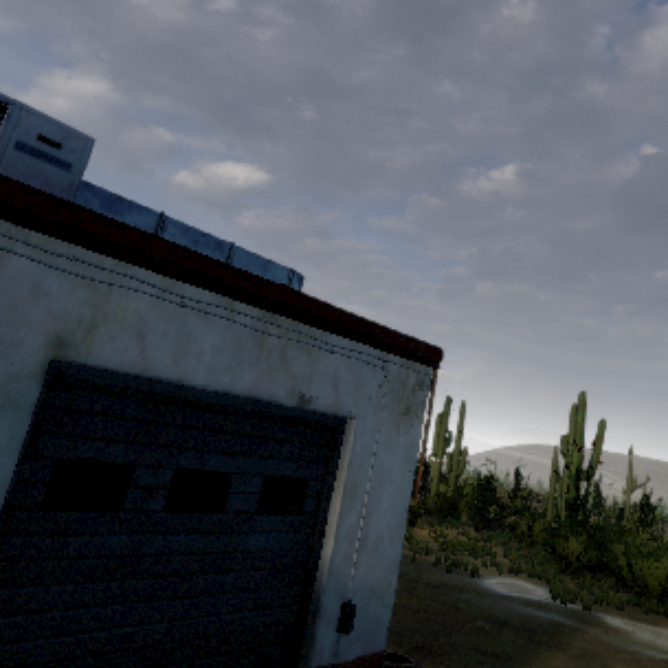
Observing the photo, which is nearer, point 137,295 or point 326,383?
point 137,295

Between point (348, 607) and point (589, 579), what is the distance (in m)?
21.7

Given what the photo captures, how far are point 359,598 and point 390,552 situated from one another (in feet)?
2.10

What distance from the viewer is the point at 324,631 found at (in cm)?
787

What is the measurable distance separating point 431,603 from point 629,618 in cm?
773

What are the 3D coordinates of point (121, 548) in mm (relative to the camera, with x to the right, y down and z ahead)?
(-1592, 1573, 6080)

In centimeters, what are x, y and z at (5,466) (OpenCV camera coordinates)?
(-210, 80, 509)

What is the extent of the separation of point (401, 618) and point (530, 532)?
21.4 metres

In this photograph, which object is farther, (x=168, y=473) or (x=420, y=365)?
(x=420, y=365)

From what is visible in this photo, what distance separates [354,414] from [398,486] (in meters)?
1.32

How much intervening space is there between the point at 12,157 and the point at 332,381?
146 inches

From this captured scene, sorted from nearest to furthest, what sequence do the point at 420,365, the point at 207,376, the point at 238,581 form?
the point at 207,376 → the point at 238,581 → the point at 420,365

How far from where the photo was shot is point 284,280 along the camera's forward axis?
28.5 ft

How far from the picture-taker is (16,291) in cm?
496

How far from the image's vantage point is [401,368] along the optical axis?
8.57 meters

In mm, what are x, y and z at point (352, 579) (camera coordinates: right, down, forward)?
(264, 2510, 8173)

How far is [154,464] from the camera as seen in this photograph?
6220 millimetres

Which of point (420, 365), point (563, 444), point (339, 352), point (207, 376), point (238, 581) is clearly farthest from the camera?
point (563, 444)

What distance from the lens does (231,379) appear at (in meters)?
6.52

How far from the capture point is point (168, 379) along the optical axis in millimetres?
5997

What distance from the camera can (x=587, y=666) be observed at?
1483 cm

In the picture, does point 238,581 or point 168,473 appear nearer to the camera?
point 168,473

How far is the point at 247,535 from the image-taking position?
712 cm
